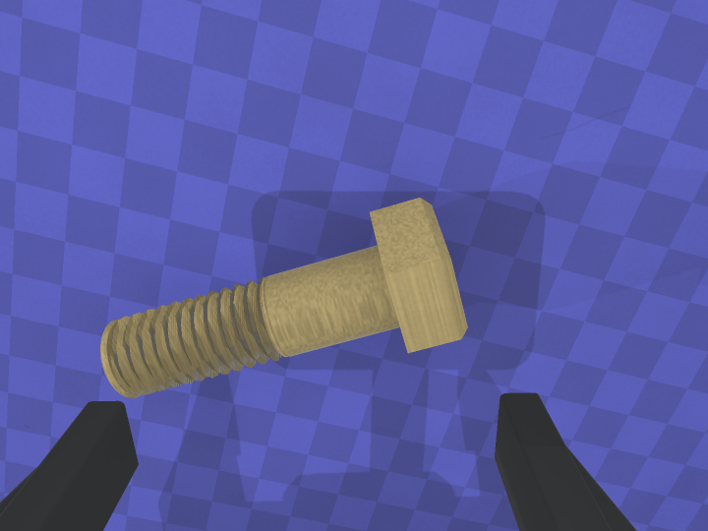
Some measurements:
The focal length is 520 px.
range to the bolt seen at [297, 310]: 111 millimetres
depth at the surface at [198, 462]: 155 millimetres
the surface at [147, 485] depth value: 158 millimetres
